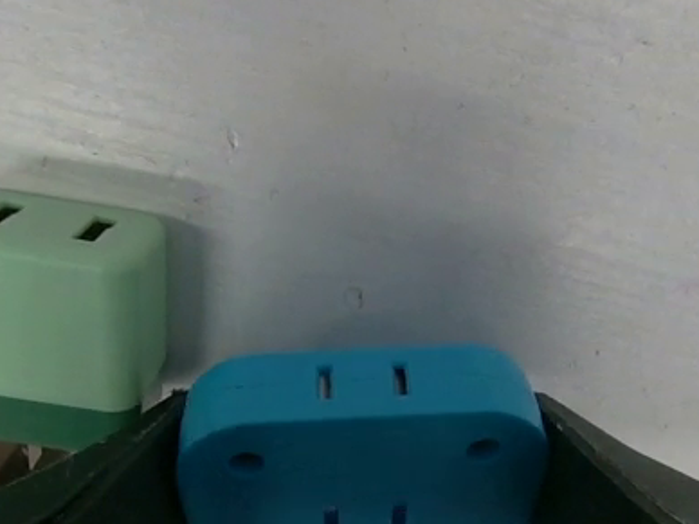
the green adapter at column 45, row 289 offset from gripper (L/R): left by 5.4 centimetres
